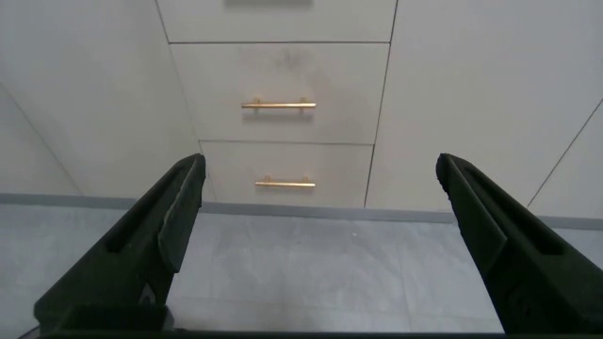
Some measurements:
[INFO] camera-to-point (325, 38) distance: 21.3 inches
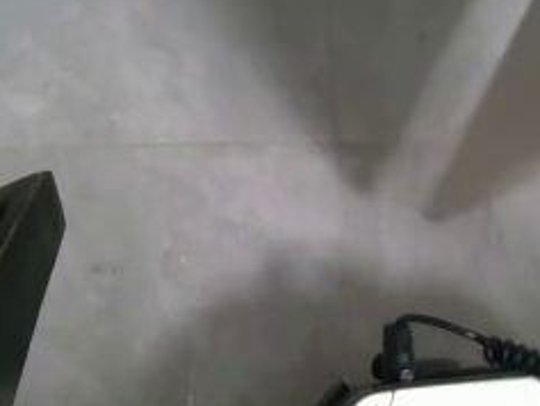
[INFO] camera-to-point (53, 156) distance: 30.5 inches
